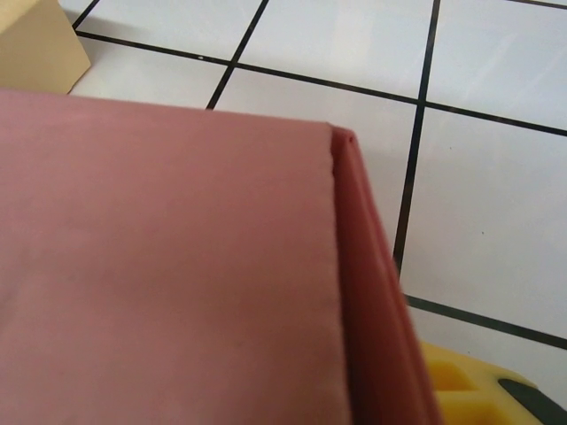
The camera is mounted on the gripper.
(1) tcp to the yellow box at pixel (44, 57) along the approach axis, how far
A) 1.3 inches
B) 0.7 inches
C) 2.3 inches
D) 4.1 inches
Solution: D
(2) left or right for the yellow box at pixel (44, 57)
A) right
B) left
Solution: B
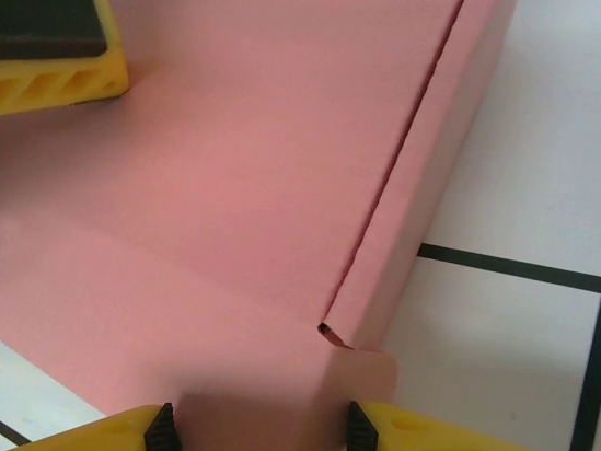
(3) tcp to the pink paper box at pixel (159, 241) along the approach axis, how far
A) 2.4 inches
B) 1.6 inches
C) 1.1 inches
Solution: C
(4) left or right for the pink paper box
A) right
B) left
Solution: B
